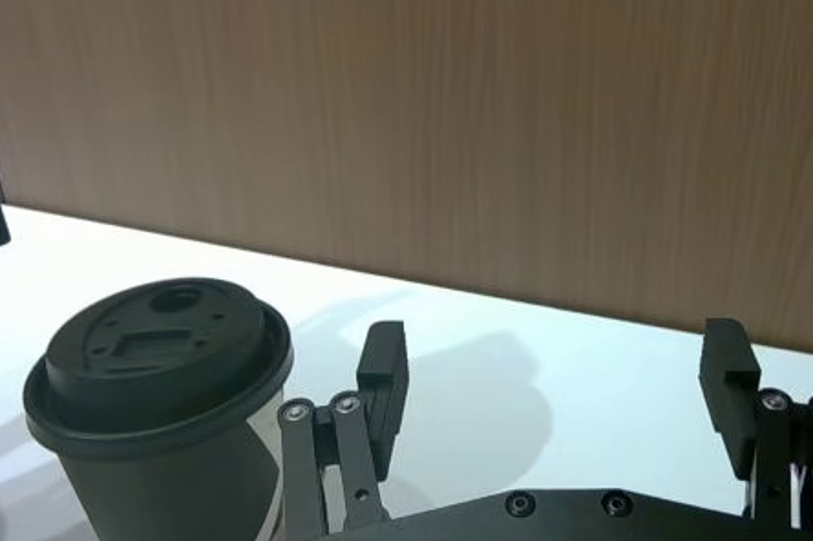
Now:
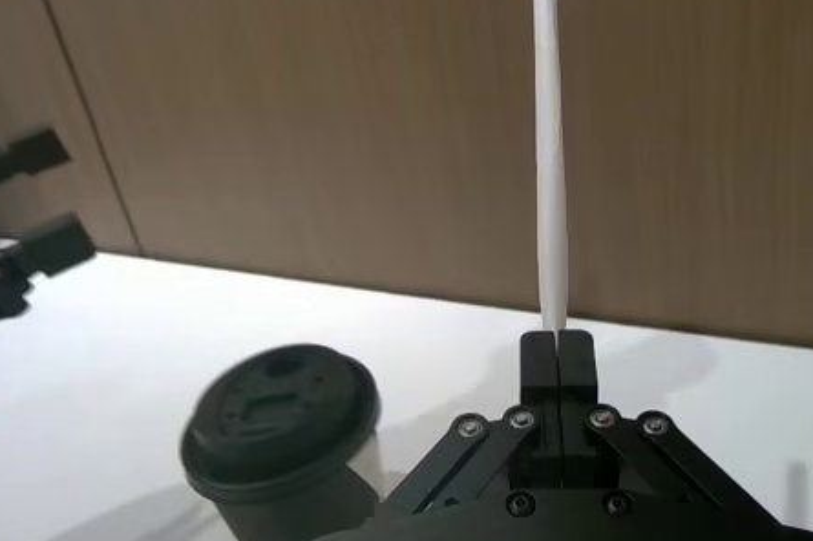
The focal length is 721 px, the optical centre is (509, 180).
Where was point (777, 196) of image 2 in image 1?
[744, 174]
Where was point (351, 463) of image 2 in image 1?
[251, 420]
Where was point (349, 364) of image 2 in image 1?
[259, 305]
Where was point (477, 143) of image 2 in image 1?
[421, 93]
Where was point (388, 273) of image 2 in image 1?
[299, 239]
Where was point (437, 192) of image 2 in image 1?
[368, 148]
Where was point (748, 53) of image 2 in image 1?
[732, 12]
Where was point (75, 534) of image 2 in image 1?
out of view
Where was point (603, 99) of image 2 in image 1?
[569, 52]
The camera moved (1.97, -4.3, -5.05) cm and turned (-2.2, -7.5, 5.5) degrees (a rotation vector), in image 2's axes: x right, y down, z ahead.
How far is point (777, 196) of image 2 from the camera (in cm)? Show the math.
In image 1: (744, 174)
Lens distortion: small
With the camera's turn undone = (744, 174) rotated by (2.2, 7.5, -5.5) degrees = (851, 117)
Disparity in y = 117 − 196 = -79 px
Pixels from centre = 117 − 180 = -63 px
Depth = (focal length × move down − pixels from centre × move ahead) ÷ disparity = (721 × (-4.3) − (-63) × (-5.05)) ÷ (-79) = (-3100.3 − 318.15) ÷ (-79) = -3418.45 ÷ (-79) = 43.3 cm
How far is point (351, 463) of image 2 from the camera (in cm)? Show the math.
In image 1: (251, 420)
Lens distortion: small
With the camera's turn undone = (251, 420) rotated by (2.2, 7.5, -5.5) degrees = (377, 400)
Disparity in y = 400 − 463 = -63 px
Pixels from centre = 400 − 180 = 220 px
Depth = (focal length × move down − pixels from centre × move ahead) ÷ disparity = (721 × (-4.3) − 220 × (-5.05)) ÷ (-63) = (-3100.3 − (-1111)) ÷ (-63) = -1989.3 ÷ (-63) = 31.6 cm
